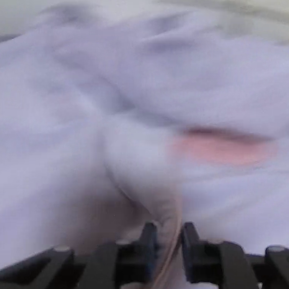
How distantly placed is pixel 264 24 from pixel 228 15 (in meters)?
0.067

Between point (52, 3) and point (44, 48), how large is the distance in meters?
0.227

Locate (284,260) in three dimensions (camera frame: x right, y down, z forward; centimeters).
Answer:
(4.2, 3.5, 7.4)

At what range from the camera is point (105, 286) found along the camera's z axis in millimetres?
65

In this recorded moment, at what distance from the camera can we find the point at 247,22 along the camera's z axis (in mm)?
439

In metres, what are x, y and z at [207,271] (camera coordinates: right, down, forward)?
(0.021, 0.042, 0.086)

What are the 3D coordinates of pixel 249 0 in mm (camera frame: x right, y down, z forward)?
(171, -246, 411)

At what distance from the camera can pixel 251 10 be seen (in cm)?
42.3

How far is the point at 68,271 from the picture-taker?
7.7 centimetres

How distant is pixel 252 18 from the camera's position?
1.419ft

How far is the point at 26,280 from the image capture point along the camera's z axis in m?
0.072

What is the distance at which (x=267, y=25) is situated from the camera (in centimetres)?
43.5

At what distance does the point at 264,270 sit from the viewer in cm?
7.7

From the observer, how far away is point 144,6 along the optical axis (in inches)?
17.68
